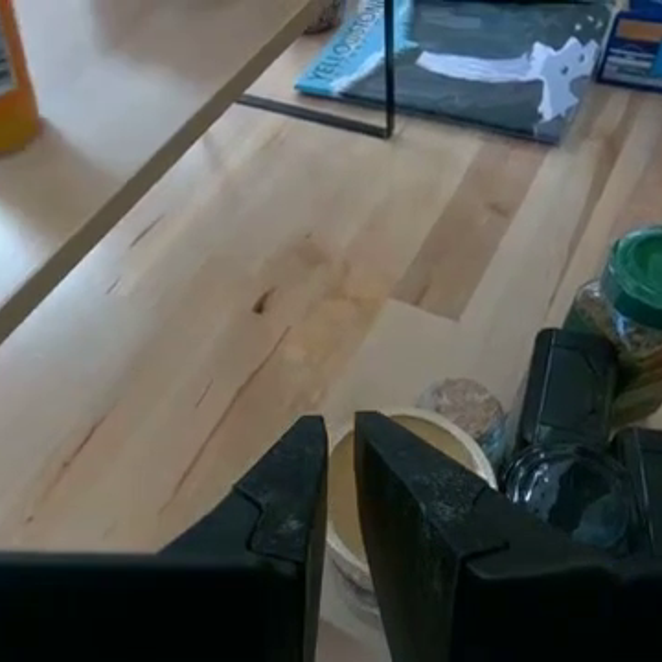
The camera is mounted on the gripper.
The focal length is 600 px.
[request] Suppose a pointer is wrongly resting on the tan-lidded jar at [342, 501] instead of the green-lidded jar at [651, 317]. To fix it, should it slide left or right in the picture?
[reply] right
[request] Drawing a vertical line through the green-lidded jar at [651, 317], how many of the tan-lidded jar at [342, 501] and the green-lidded jar at [651, 317] lie strictly to its right in the picture: none or one?
[reply] none
